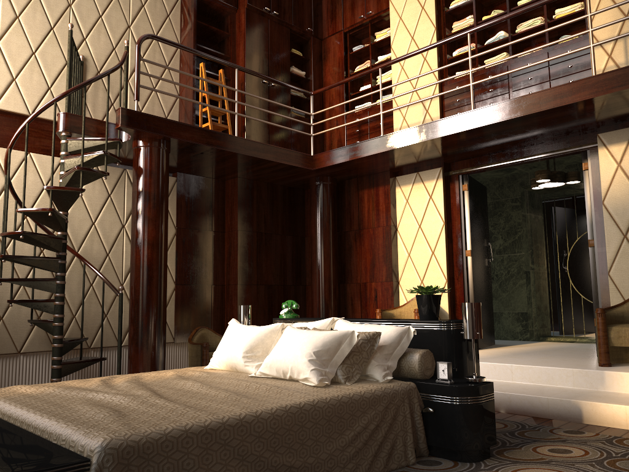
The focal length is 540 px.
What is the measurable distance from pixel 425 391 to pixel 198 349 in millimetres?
2822

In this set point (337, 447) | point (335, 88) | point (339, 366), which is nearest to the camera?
point (337, 447)

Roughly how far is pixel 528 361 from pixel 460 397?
80.1 inches

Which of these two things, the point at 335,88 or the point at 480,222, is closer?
the point at 480,222

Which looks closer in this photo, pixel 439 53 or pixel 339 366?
pixel 339 366

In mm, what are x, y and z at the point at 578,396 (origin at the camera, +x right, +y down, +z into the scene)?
(1727, 1045, 3557)

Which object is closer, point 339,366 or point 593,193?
point 339,366

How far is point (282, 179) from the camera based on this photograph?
637cm

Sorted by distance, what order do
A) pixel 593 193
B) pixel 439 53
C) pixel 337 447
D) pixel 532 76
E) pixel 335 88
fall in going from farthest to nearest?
pixel 335 88
pixel 439 53
pixel 532 76
pixel 593 193
pixel 337 447

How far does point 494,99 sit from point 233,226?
3.07 metres

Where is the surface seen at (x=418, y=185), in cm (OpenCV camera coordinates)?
(111, -54, 583)

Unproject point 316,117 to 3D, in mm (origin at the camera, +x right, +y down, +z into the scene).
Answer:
(27, -1508, 6911)

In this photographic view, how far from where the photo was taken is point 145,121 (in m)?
4.56

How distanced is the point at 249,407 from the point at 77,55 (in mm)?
4165

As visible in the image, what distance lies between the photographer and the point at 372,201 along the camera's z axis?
20.2ft

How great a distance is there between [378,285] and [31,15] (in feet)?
14.1

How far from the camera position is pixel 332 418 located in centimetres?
226

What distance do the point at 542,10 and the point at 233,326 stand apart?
4443 millimetres

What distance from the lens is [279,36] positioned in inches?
261

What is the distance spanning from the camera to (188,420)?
73.4 inches

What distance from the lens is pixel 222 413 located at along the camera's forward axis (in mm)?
1958

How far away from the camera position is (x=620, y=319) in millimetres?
4140

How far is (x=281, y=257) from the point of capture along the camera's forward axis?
655 cm
